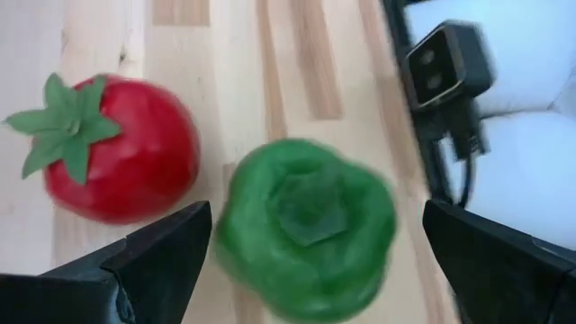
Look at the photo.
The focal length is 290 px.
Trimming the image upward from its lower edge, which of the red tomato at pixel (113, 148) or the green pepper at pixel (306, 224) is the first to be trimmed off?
the green pepper
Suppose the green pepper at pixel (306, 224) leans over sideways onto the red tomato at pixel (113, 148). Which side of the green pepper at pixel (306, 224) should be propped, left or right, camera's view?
left
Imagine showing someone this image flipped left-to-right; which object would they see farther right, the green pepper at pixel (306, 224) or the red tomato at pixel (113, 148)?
the red tomato
